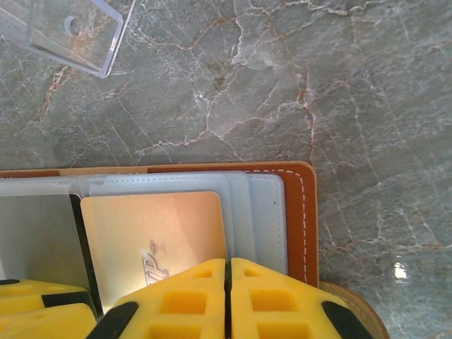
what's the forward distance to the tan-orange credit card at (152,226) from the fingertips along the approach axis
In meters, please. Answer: about 0.010 m
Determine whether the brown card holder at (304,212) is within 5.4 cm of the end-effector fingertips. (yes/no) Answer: yes
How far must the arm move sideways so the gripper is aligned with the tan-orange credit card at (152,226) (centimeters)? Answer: 2.7 cm left
